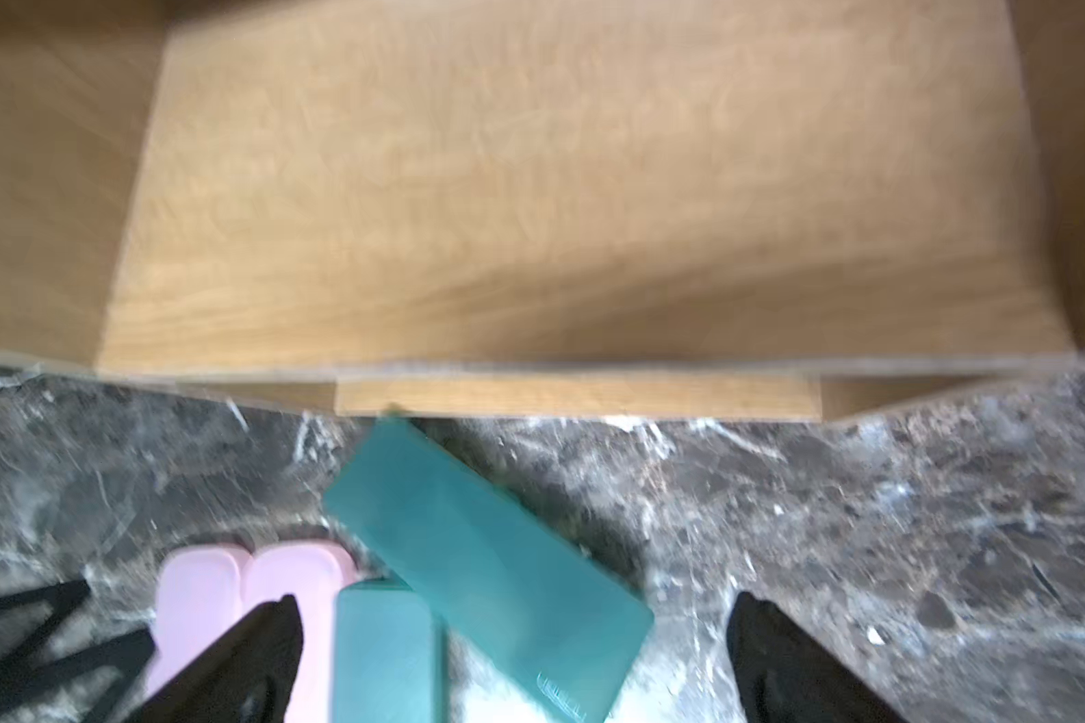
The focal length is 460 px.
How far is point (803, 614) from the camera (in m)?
0.245
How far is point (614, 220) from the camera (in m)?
0.135
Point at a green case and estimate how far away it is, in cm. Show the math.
Pixel: (508, 582)
Endpoints: (357, 452), (622, 681)
Size in the image = sqrt((622 - 357)^2 + (681 - 452)^2) = 350 px
True size ≈ 18.7 cm
Depth = focal length * true size / size in the image = 460 * 18.7 / 350 = 24.6 cm
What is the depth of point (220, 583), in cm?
33.7
